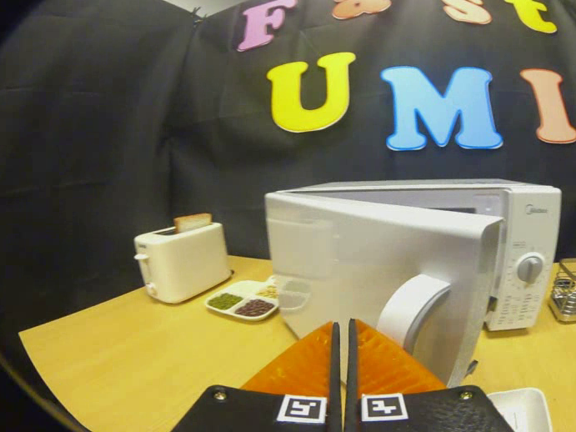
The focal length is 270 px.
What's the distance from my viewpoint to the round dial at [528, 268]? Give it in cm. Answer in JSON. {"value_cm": 22.0}
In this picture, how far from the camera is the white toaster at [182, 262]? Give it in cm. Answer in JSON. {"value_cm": 53.4}
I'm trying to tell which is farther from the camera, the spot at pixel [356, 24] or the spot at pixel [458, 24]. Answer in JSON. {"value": "spot at pixel [356, 24]"}
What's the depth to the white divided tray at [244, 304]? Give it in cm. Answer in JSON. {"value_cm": 48.3}
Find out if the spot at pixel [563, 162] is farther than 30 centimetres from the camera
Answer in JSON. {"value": true}
